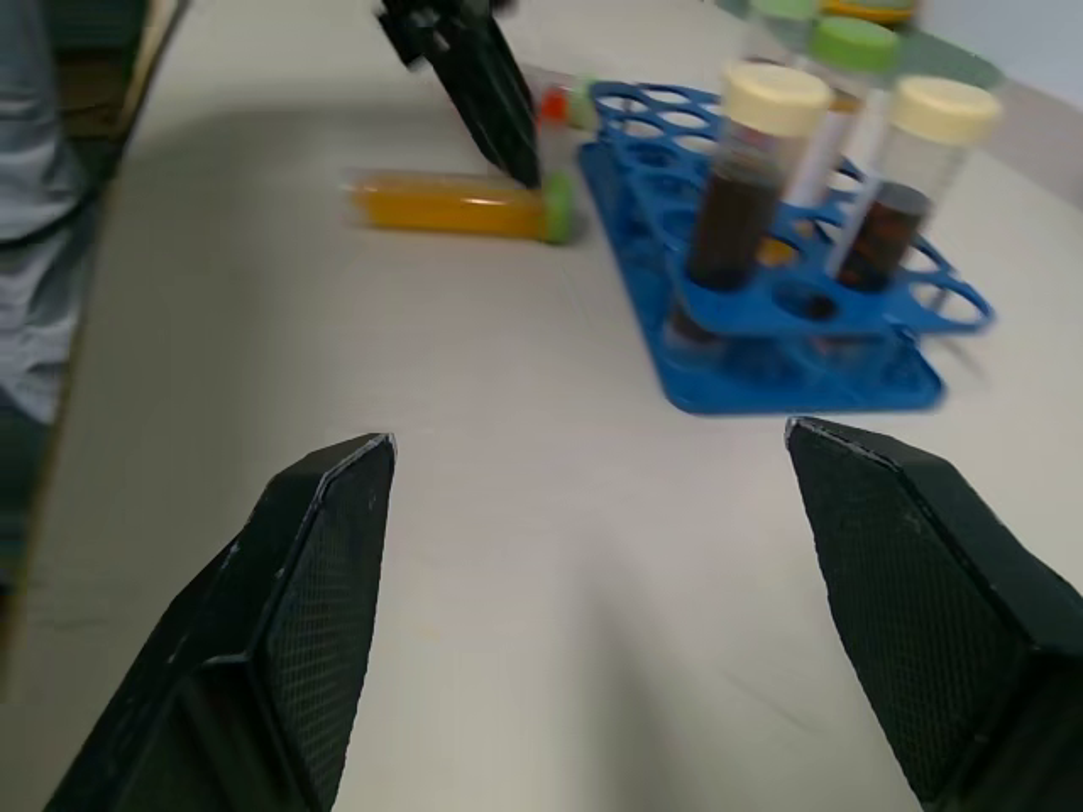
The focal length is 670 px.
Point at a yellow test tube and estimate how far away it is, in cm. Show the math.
Position in the image: (418, 202)
Opposite edges: (356, 205), (572, 208)
Size in pixels = √((572 − 356)² + (208 − 205)²) = 216 px
Physical size ≈ 10.8 cm
Distance = focal length × physical size ÷ size in pixels = 670 × 10.8 ÷ 216 = 33.5 cm
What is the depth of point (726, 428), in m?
0.267
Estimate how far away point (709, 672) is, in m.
0.191
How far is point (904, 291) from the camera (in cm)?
27.1
